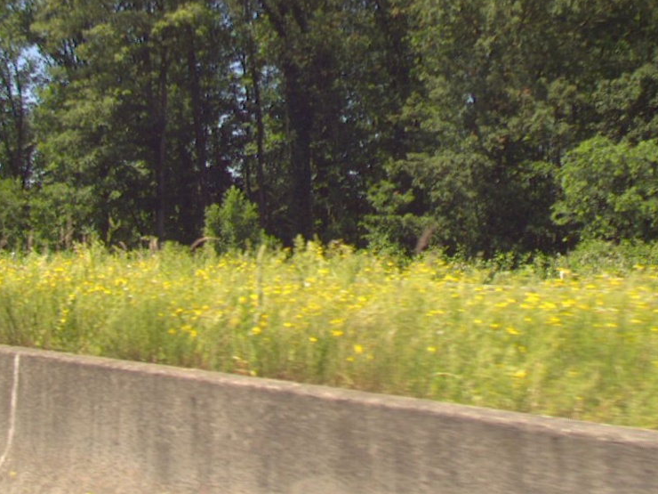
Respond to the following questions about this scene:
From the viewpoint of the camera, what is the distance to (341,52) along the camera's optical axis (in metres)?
51.4

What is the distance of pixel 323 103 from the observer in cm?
5468

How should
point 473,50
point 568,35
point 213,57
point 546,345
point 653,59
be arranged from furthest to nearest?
1. point 213,57
2. point 473,50
3. point 568,35
4. point 653,59
5. point 546,345

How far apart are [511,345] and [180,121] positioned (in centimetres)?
5871

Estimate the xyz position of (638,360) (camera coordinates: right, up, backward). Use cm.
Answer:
(121, -43, -369)

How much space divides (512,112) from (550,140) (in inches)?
123

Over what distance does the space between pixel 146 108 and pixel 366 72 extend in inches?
568

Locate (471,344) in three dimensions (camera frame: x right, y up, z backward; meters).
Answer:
(0.57, -0.39, -3.74)

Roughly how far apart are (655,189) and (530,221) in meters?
8.55

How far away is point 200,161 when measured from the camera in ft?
193

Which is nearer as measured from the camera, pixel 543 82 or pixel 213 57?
pixel 543 82

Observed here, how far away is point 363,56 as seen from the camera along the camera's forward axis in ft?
171

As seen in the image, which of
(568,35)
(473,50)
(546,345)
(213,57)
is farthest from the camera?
(213,57)

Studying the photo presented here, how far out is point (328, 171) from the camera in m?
68.1

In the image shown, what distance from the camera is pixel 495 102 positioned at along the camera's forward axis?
48.0 meters

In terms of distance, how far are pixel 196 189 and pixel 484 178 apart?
3150cm

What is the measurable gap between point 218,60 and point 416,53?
1312cm

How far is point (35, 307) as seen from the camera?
6152mm

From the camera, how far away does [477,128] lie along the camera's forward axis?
4808 centimetres

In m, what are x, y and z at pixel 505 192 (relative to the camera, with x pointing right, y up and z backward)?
(8.23, 2.52, -43.07)

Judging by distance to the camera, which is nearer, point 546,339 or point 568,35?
point 546,339

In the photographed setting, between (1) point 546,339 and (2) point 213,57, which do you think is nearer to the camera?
(1) point 546,339

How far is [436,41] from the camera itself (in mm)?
48223
